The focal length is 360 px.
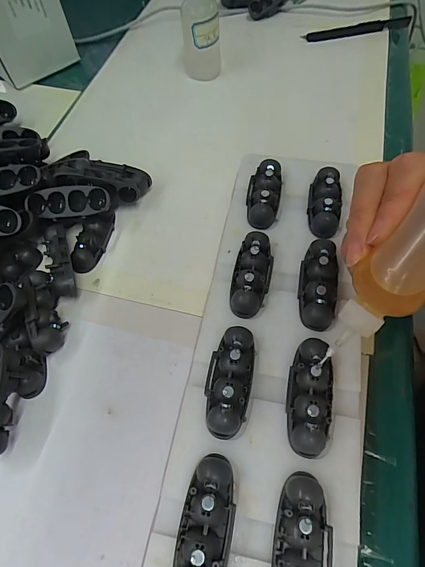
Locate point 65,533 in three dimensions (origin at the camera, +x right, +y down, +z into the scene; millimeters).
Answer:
(-80, 135, 195)

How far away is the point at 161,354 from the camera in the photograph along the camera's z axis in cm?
24.5

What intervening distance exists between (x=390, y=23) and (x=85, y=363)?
505 mm

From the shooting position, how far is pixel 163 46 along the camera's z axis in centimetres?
43.4

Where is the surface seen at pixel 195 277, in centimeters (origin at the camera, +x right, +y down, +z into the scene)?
(-1.3, -0.5, 27.6)

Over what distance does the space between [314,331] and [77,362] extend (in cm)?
15.9

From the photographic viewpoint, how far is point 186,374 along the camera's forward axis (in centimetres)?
23.8

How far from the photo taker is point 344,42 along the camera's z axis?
17.16 inches

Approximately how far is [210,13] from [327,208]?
0.802 ft

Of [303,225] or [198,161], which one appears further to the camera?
[198,161]

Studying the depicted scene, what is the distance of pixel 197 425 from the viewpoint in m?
0.202

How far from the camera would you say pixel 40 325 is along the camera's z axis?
23.9 centimetres

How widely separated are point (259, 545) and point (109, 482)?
0.089 meters

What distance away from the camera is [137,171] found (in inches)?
11.99

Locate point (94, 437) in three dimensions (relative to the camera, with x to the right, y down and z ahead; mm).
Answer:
(-71, 94, 219)

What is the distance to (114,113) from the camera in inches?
14.77

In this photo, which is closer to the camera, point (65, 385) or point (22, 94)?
point (65, 385)

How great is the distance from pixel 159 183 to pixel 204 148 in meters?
0.061

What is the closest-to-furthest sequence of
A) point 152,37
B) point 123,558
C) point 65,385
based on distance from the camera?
point 123,558, point 65,385, point 152,37

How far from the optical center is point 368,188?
0.181 meters

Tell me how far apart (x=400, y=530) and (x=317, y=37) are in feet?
1.590

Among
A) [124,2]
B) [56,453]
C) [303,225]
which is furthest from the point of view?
[124,2]

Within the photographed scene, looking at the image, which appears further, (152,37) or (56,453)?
(152,37)
